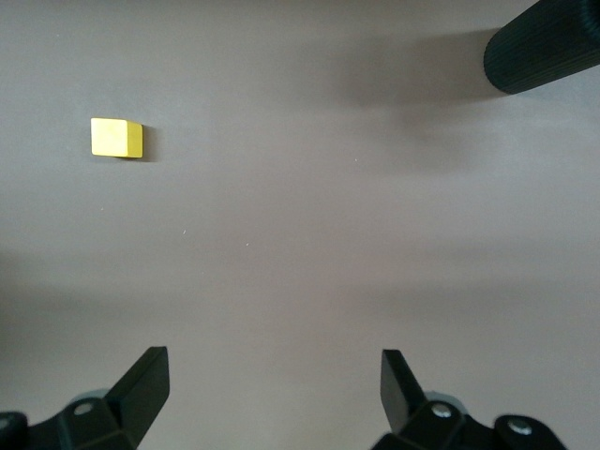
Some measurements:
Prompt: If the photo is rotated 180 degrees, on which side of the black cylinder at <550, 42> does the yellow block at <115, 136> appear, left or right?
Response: right

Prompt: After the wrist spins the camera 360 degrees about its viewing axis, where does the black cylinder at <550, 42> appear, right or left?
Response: right

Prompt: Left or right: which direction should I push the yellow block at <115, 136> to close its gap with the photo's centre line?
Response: right

